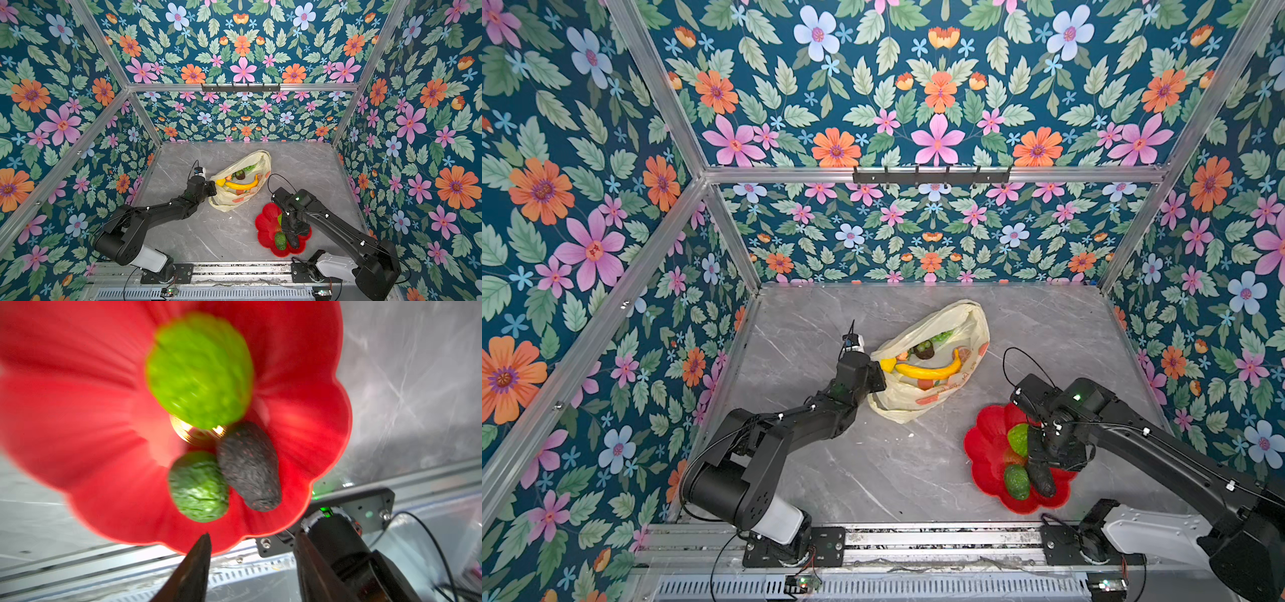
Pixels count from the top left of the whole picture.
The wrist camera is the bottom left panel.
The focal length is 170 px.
Input: How far do you reckon the spot at pixel <53, 335> is from the dark avocado at <250, 467>?
Options: 156mm | 1100mm | 574mm | 299mm
Output: 156mm
Input: depth of the spot at pixel <111, 416>
Options: 155mm | 96mm
Output: 155mm
Input: Range to the dark avocado at <250, 467>?
Options: 138mm | 580mm | 67mm | 283mm
Output: 138mm
Input: Depth estimate for the spot at pixel <283, 494>, please.
Options: 93mm | 180mm
Output: 180mm
Input: Tell me the distance from the viewpoint to the spot at pixel <349, 572>.
Options: 24mm | 87mm | 166mm | 46mm
Output: 166mm
